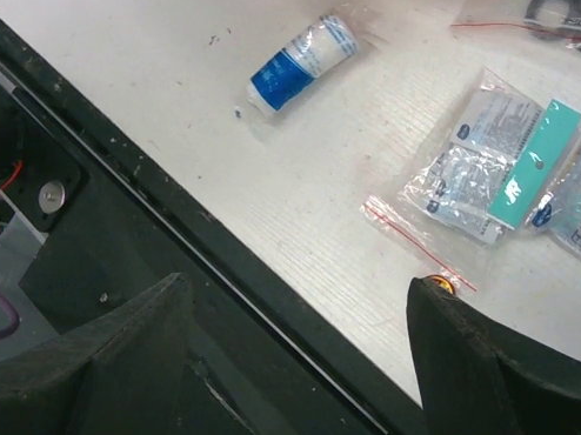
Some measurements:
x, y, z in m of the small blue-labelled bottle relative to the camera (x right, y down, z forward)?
(-0.004, -0.112, 0.355)
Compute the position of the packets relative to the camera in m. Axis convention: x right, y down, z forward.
(0.137, -0.023, 0.297)
